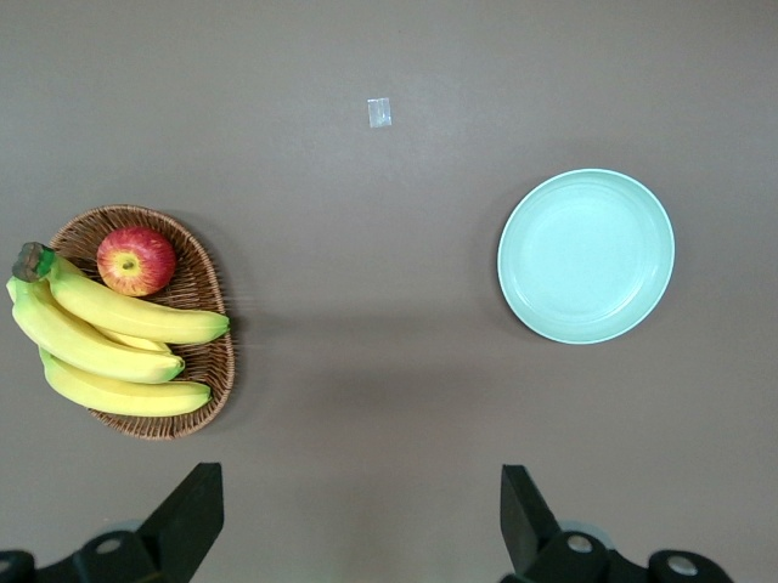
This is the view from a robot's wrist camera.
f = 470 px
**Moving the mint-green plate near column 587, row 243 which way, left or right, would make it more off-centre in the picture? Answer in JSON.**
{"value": "right"}

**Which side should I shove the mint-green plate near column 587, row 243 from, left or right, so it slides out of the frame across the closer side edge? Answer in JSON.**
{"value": "left"}

